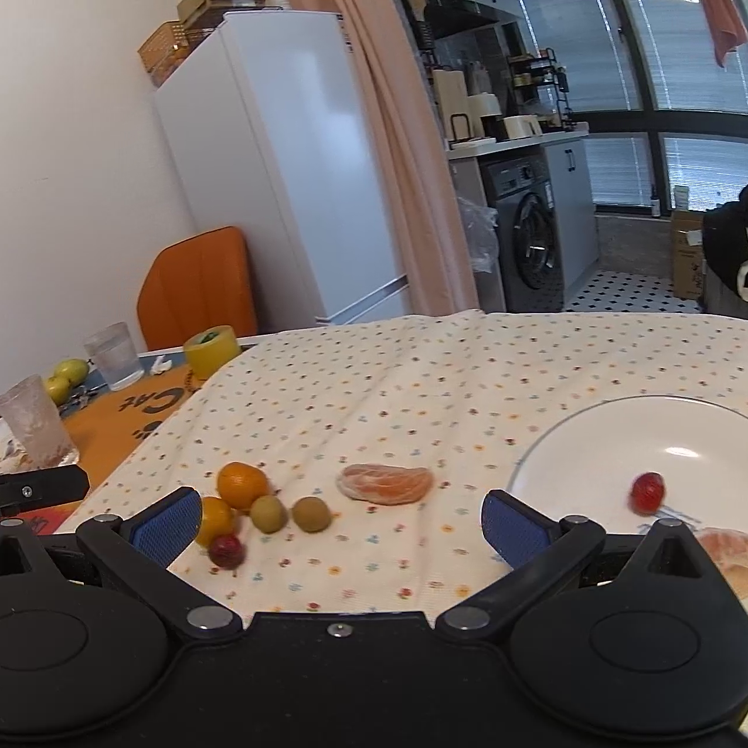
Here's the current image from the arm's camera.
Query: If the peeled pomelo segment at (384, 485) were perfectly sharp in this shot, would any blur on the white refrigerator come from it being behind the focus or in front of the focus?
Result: Behind the focus.
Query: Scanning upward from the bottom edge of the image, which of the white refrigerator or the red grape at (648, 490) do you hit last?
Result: The white refrigerator.
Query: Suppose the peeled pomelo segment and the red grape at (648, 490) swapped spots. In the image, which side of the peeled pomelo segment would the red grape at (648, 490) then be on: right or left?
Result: Left.
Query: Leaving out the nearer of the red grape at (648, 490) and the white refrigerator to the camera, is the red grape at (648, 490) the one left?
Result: No.
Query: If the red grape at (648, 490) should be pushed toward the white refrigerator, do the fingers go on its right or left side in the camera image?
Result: Right.
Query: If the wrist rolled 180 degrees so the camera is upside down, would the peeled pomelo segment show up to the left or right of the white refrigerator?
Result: Left.
